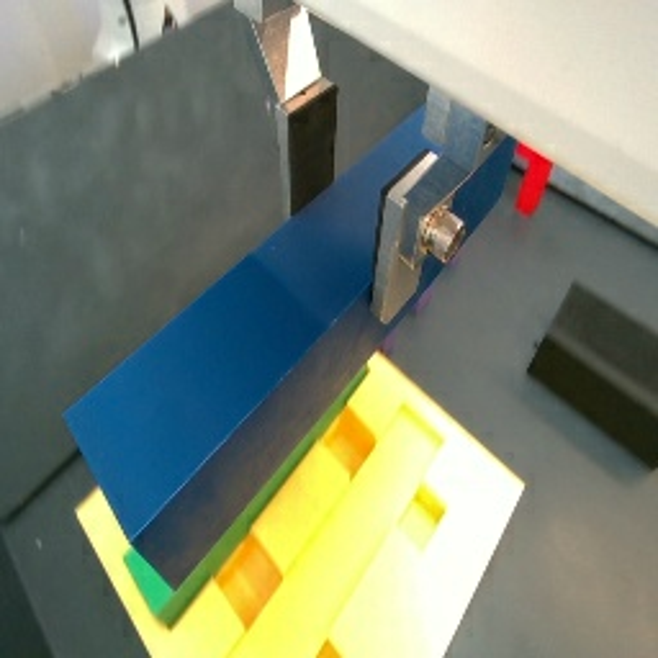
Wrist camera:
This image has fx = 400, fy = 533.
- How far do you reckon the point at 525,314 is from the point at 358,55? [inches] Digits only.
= 13.1
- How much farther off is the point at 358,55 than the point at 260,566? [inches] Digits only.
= 9.9
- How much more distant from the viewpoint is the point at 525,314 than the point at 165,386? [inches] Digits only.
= 12.5
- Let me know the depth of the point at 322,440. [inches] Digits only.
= 12.6
